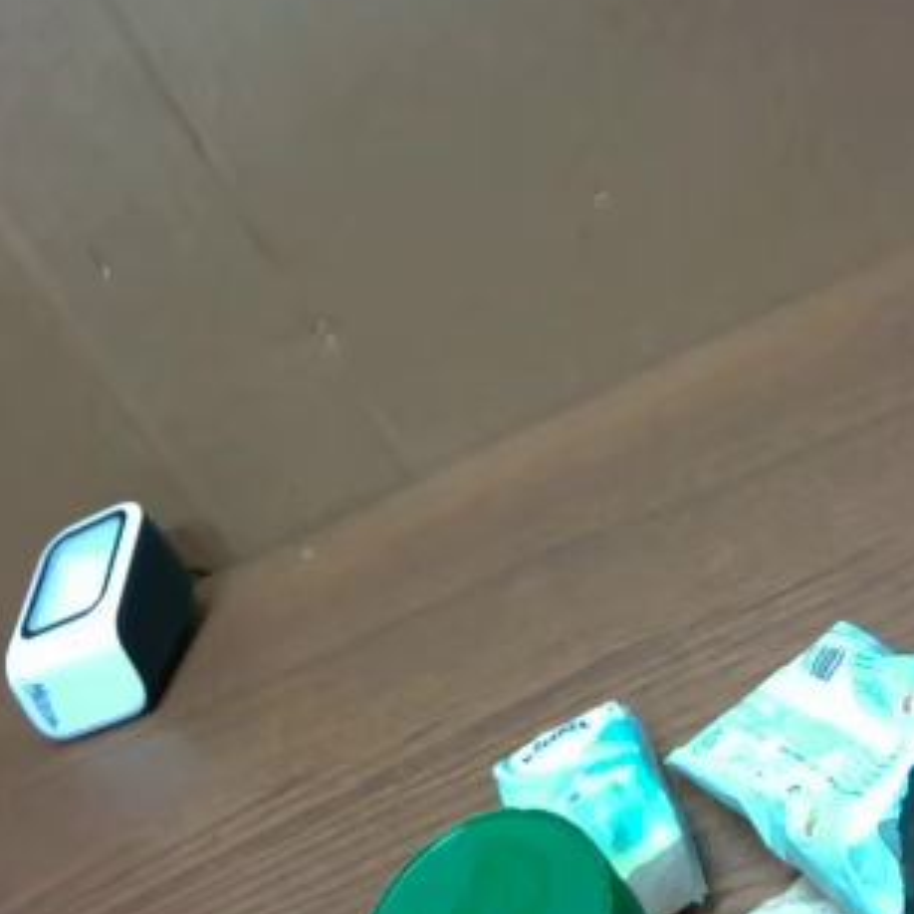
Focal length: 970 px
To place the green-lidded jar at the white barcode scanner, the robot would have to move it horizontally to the left in the image.
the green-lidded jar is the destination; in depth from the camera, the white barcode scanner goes closer
